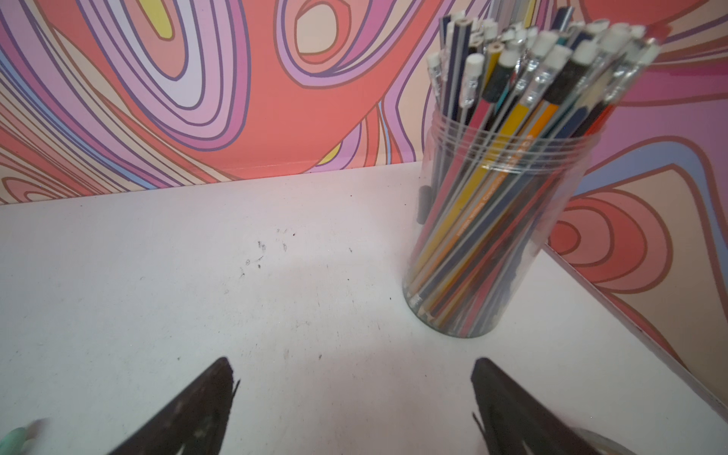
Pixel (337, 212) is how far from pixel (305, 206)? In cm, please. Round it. 5
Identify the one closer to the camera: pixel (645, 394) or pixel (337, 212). pixel (645, 394)
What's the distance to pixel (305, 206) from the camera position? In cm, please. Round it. 36
